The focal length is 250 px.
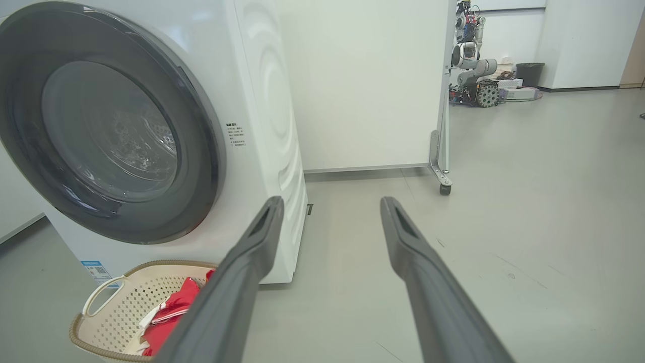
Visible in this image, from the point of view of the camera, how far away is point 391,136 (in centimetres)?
102.5

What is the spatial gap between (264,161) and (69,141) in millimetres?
428

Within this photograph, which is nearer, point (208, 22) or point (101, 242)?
point (208, 22)

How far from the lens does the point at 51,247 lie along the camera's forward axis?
39.43 inches

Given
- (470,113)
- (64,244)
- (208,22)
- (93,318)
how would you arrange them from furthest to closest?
(470,113) → (64,244) → (93,318) → (208,22)

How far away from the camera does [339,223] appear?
0.93 metres

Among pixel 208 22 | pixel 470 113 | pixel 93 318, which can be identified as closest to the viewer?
pixel 208 22

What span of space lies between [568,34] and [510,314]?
2.56 meters

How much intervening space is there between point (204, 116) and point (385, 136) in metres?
0.77

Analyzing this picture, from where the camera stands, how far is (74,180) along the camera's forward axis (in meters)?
0.54

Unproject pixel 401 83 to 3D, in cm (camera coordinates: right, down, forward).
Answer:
(29.8, -43.0, 90.8)

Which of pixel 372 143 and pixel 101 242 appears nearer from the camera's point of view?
pixel 101 242

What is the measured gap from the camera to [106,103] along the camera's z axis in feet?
1.58

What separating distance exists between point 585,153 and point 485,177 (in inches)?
22.49

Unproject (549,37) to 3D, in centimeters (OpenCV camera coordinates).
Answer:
(200.6, -142.4, 203.4)

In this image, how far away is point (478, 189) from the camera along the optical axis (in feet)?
3.29

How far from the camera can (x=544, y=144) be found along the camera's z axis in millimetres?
1291

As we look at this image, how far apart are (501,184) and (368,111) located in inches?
24.99

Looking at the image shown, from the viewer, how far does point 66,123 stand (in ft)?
1.64

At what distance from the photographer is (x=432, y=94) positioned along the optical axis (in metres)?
0.91

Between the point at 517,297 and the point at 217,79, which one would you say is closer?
the point at 217,79

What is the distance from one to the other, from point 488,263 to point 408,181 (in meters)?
0.54

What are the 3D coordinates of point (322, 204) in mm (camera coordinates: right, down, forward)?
(7, 16, 1069)
